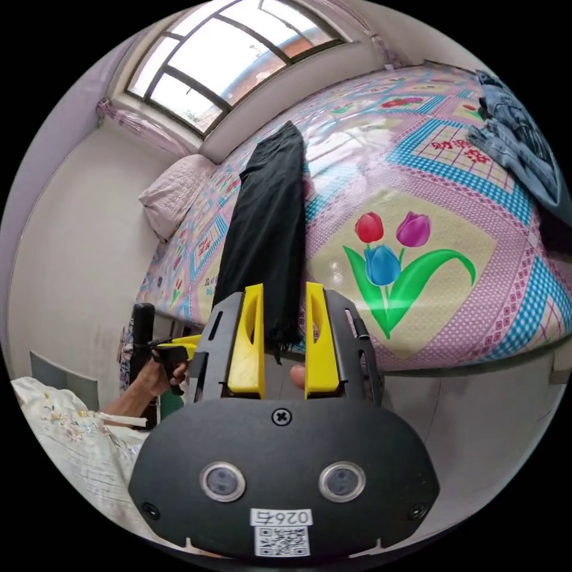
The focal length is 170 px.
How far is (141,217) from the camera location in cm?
156.3

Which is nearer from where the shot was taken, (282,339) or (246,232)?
(282,339)

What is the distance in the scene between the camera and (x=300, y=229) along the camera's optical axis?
0.290 meters

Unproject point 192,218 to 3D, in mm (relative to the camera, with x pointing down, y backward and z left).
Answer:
(-609, -1211, 772)

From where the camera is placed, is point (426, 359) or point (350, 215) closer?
point (426, 359)

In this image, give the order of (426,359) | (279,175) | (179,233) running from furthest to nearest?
(179,233), (279,175), (426,359)

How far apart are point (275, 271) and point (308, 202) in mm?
162

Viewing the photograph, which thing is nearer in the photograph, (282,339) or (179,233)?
(282,339)

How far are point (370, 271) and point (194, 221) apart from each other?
1281 millimetres

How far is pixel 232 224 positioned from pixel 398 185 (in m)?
0.433

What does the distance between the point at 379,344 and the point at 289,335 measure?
121mm

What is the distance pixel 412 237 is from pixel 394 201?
6.8cm

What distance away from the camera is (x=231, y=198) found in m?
0.673

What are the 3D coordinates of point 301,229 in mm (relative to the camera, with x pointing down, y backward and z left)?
(-110, -289, -29)

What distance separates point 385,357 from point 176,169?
7.954 feet

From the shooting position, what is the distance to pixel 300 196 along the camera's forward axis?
317 millimetres

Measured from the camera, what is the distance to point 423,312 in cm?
14.4

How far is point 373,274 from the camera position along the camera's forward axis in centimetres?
19.7

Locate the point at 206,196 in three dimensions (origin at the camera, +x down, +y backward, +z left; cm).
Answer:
(-79.6, -120.5, 66.4)

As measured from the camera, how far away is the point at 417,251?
0.165m

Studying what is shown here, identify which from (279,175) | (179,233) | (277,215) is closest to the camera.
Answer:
(277,215)

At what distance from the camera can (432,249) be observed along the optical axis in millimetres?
152

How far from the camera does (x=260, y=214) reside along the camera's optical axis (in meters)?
0.396
